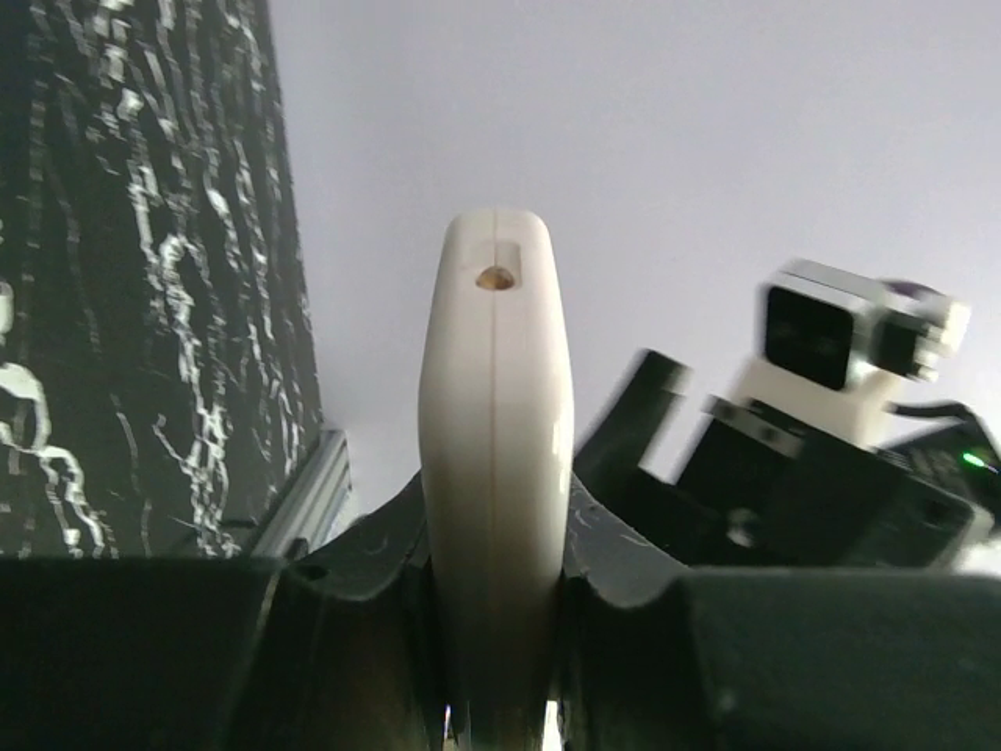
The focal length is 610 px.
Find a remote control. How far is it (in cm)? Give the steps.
Position in the image: (488, 470)
Edges: (423, 480), (570, 480)
Size in pixels = 570 - 423 = 147 px
True size ~ 1.7 cm
Distance from the camera = focal length * true size / size in pixels = 610 * 1.7 / 147 = 7.1 cm
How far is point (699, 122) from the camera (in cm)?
63.9
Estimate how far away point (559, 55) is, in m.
0.62
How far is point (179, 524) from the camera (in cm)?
34.6
